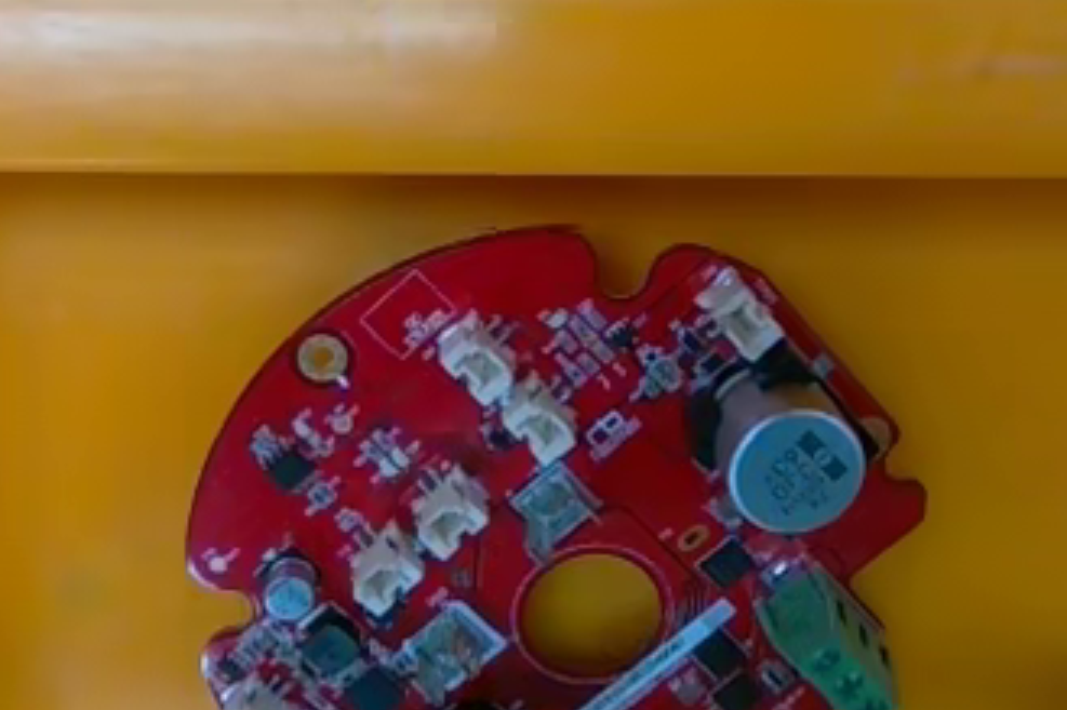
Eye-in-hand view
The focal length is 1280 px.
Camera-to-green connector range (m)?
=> 0.157m.
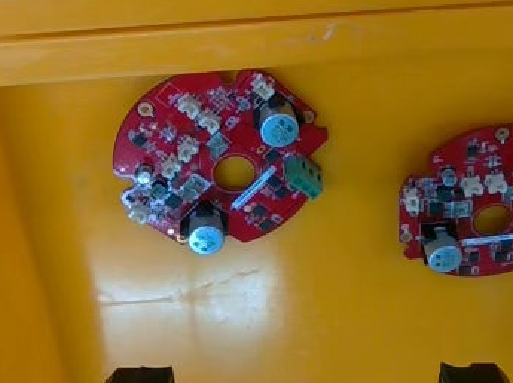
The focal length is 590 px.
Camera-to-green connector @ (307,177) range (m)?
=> 0.259m.
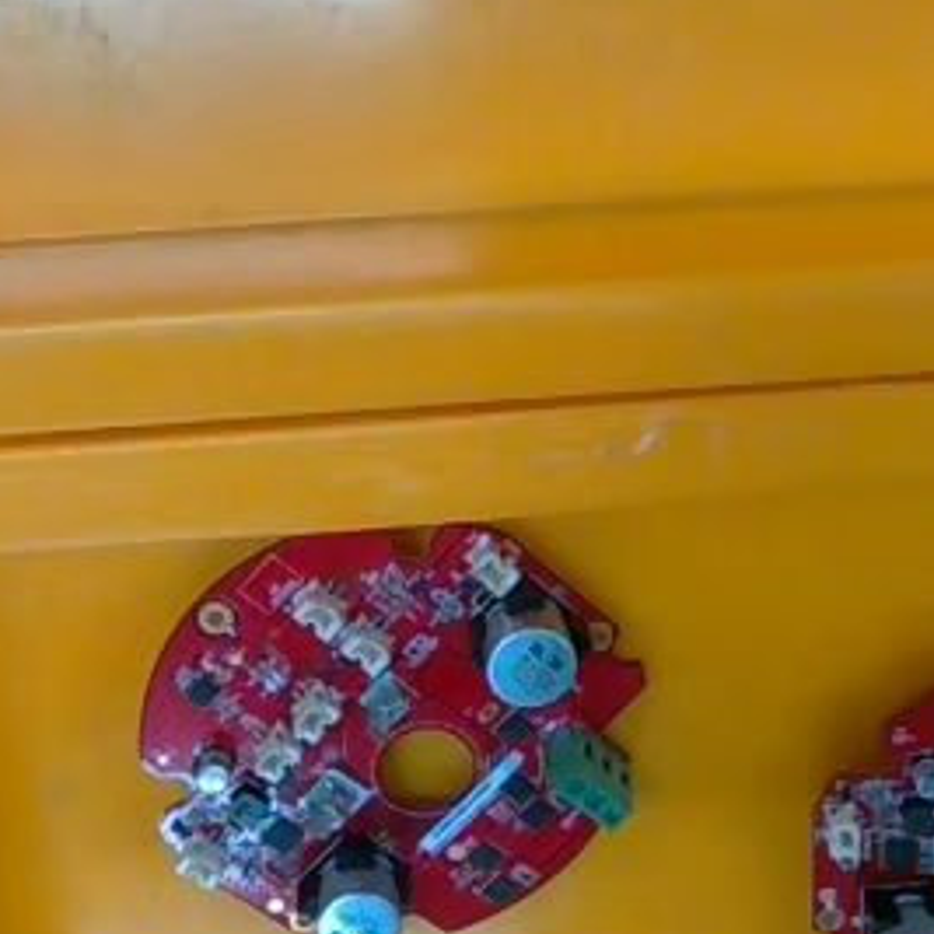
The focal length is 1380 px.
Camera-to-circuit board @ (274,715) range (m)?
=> 0.257m.
